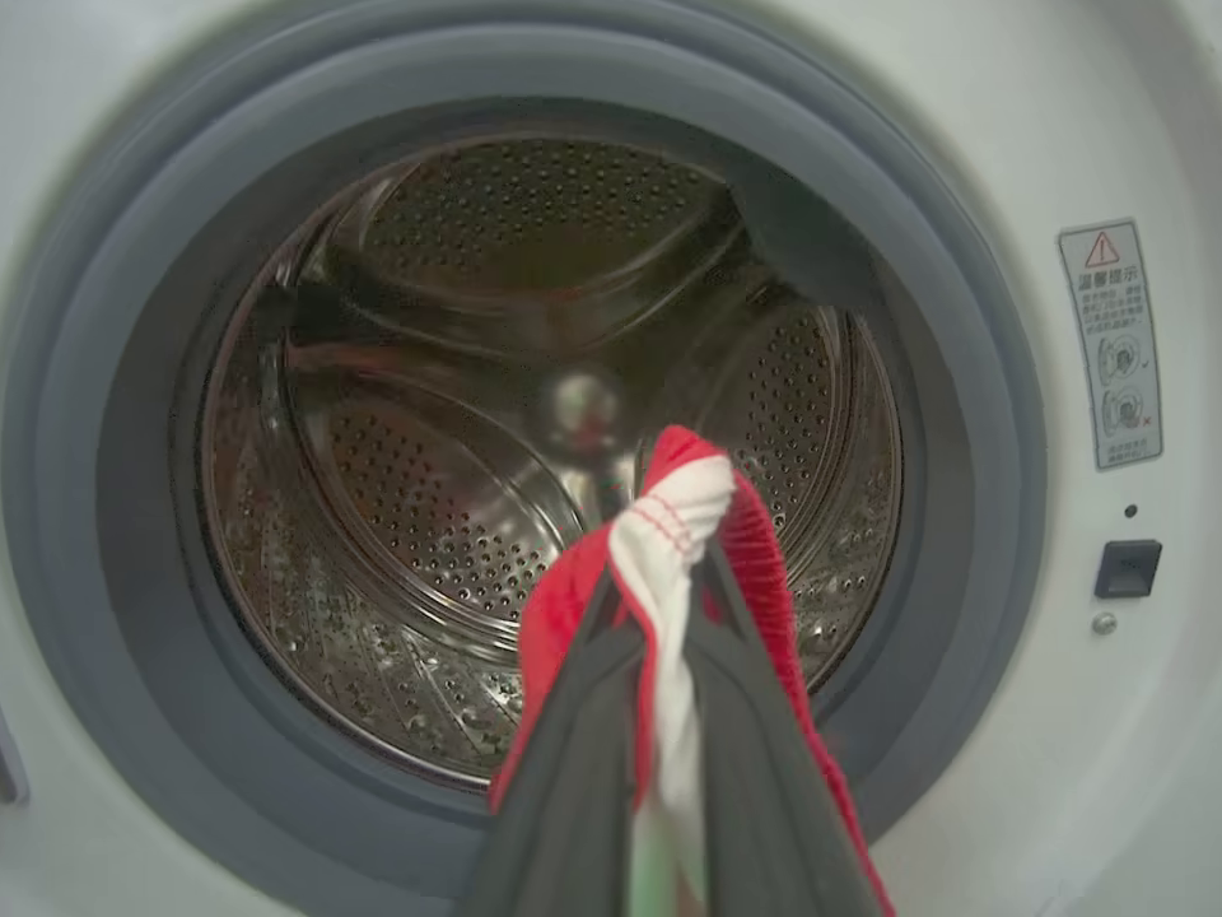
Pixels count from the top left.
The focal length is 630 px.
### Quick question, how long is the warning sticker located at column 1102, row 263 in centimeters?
7.8 cm.

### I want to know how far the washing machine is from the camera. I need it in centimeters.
19.1 cm.

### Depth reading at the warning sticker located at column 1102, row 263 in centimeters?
18.7 cm.

